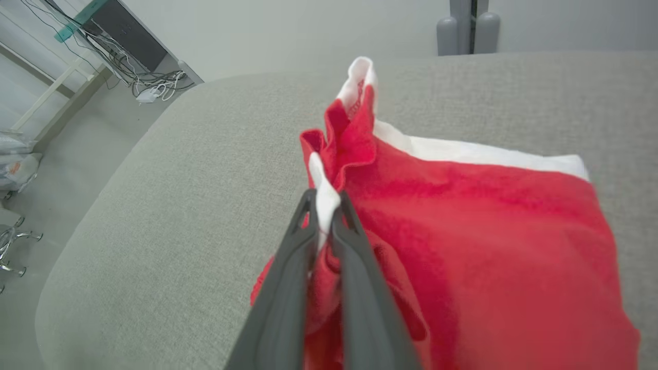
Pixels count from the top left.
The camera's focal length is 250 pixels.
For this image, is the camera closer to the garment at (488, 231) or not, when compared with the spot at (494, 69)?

Yep.

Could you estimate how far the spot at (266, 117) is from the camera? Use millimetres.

About 319 millimetres.

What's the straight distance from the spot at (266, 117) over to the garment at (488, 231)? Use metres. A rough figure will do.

About 0.27 metres.

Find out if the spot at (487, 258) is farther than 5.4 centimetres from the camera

Yep.

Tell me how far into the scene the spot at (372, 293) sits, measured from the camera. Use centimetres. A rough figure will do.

About 6 centimetres.

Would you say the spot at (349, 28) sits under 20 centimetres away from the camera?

Nope.

